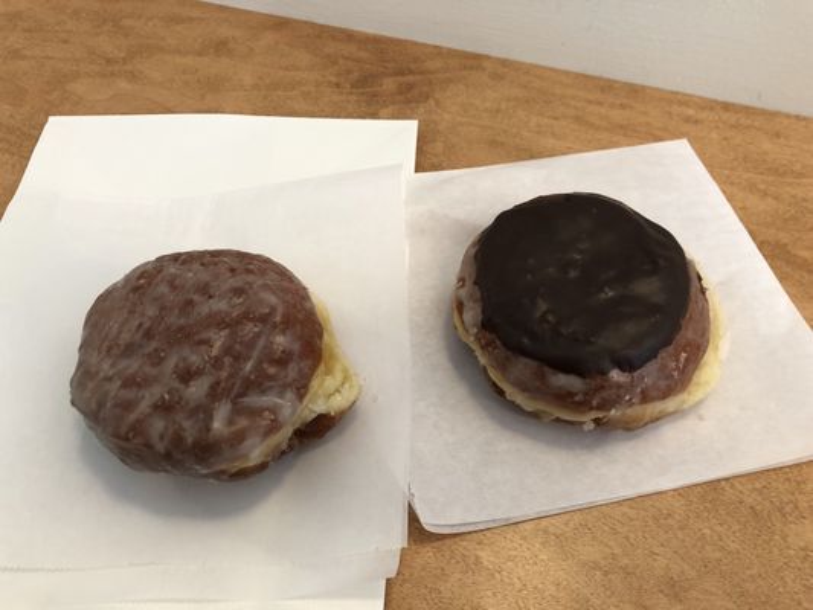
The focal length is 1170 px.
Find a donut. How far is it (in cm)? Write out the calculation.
Position in the image: (208, 366)
Endpoints: (73, 372), (345, 363)
Size in the image = √((345 - 73)² + (372 - 363)²) = 272 px
True size ≈ 9.5 cm
Distance from the camera = focal length · true size / size in the image = 1170 · 9.5 / 272 = 40.9 cm
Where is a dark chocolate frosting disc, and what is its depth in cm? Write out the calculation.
Position in the image: (581, 284)
Endpoints: (476, 260), (687, 307)
Size in the image = √((687 - 476)² + (307 - 260)²) = 216 px
True size ≈ 7.9 cm
Distance from the camera = focal length · true size / size in the image = 1170 · 7.9 / 216 = 42.8 cm
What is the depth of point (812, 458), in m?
0.42
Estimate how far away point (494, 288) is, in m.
0.43
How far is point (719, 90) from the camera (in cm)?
55.2
